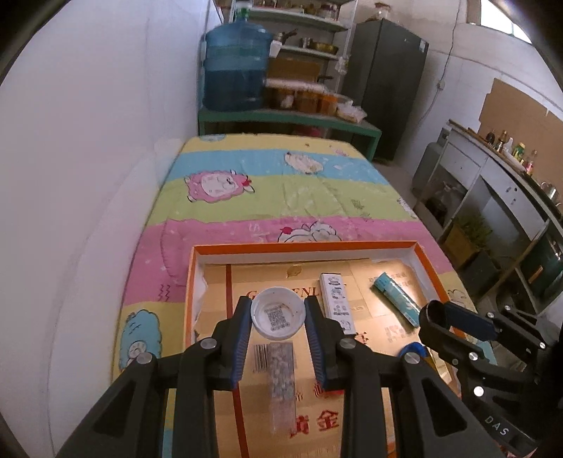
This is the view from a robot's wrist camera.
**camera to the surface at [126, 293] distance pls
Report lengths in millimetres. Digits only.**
201

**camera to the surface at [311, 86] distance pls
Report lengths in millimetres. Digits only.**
732

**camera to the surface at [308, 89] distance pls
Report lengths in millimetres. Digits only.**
737

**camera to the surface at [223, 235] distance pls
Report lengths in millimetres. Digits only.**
276

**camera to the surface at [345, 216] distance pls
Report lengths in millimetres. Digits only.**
336

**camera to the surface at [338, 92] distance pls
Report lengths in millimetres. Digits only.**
1569

